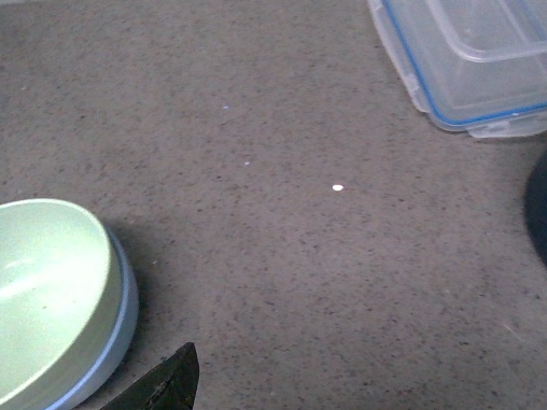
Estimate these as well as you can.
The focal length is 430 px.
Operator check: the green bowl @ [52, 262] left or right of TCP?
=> Left, judging by the image.
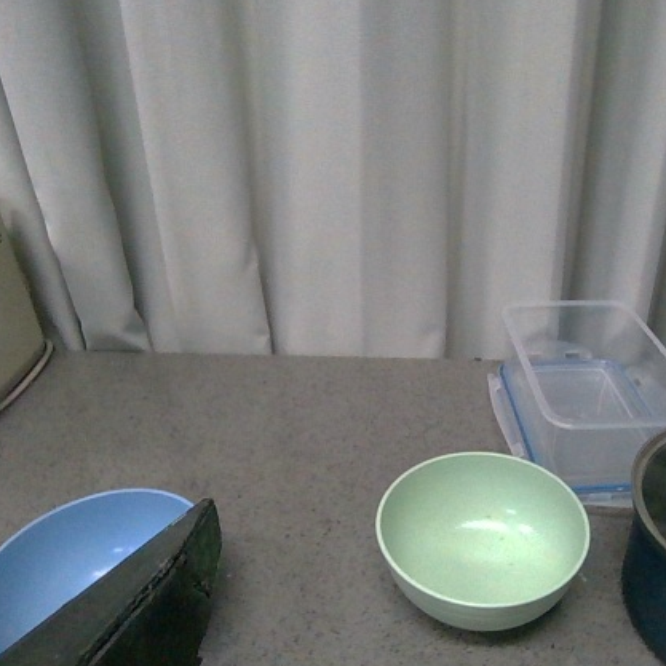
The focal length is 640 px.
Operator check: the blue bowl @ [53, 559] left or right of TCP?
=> Left, judging by the image.
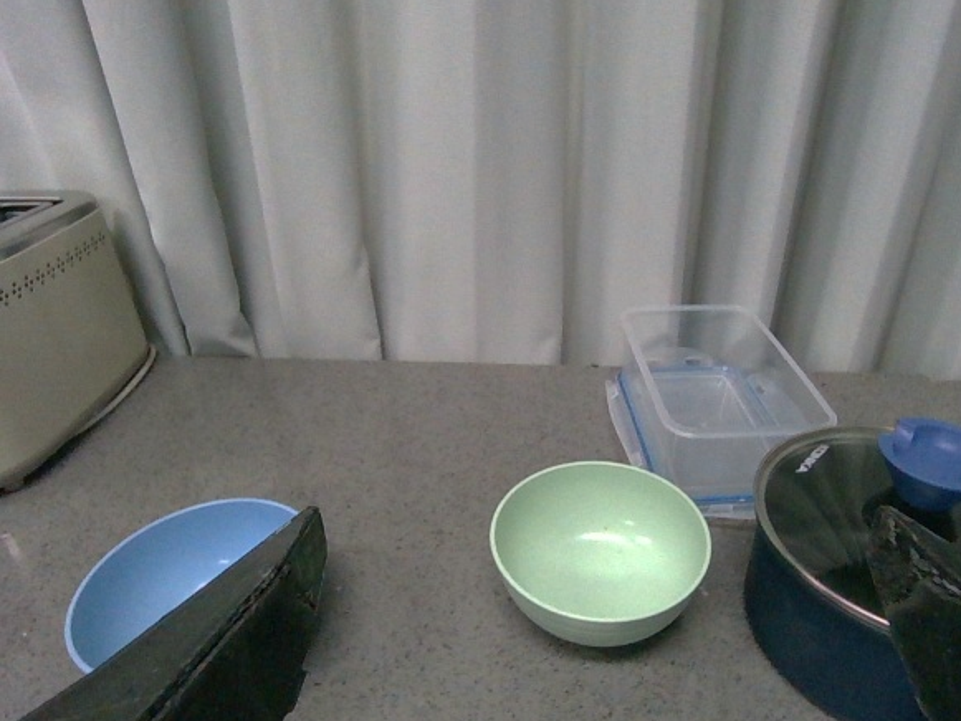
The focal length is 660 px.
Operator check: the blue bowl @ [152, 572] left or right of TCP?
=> Left, judging by the image.
